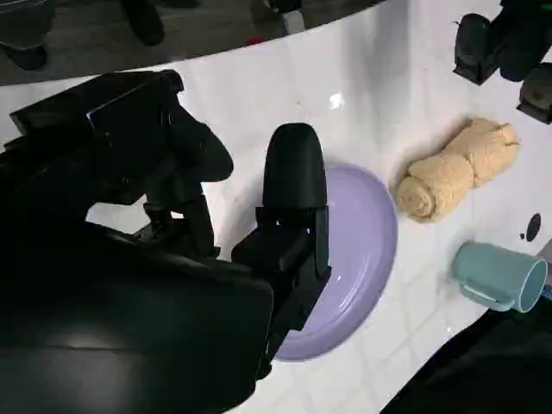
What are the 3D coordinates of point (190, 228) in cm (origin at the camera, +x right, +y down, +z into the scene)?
(-3.3, 0.7, 12.9)

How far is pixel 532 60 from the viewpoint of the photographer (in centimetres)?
24.7

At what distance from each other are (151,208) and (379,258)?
1.087ft

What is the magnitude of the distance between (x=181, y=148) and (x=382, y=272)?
1.148 feet

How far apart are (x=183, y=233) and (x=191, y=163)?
1.20 inches

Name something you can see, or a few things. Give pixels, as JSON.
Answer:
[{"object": "towel", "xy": [457, 172]}, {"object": "plate", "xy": [362, 250]}]

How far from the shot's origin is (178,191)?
118mm

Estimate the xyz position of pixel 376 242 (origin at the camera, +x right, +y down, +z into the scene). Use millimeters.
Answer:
(119, 38, 400)

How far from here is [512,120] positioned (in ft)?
1.78

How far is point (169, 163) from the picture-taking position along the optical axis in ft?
0.34

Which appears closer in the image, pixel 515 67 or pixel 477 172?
pixel 515 67

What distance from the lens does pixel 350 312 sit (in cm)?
39.4

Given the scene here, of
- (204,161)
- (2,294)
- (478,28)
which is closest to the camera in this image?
(2,294)

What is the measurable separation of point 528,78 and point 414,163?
0.517ft

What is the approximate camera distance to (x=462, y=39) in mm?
261

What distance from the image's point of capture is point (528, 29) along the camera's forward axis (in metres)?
0.24

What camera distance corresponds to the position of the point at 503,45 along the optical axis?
0.25 metres

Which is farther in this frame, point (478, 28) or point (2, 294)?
point (478, 28)
